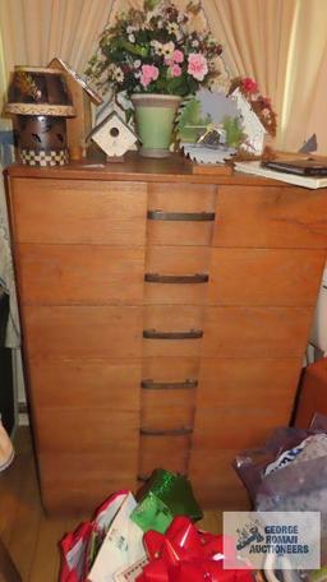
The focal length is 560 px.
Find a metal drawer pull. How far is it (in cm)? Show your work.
Position in the image: (182, 216)
Edge pixels: (147, 215), (213, 217)
Size in pixels = sqrt((213 - 147)^2 + (217 - 215)^2) = 66 px
Physical size ≈ 17.6 cm
Distance from the camera = focal length * physical size / size in pixels = 560 * 17.6 / 66 = 149.3 cm
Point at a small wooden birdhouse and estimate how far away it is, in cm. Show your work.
Position in the image: (79, 107)
Edge pixels: (65, 63), (83, 156)
Size in pixels = sqrt((83 - 65)^2 + (156 - 63)^2) = 95 px
Physical size ≈ 27.3 cm
Distance from the camera = focal length * physical size / size in pixels = 560 * 27.3 / 95 = 160.9 cm
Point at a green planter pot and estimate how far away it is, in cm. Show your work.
Position in the image: (155, 121)
Edge pixels: (155, 95), (155, 157)
Size in pixels = 157 - 95 = 62 px
Physical size ≈ 18.3 cm
Distance from the camera = focal length * physical size / size in pixels = 560 * 18.3 / 62 = 165.3 cm
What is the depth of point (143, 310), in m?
1.60
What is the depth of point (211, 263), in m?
1.56
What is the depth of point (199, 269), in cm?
157.1
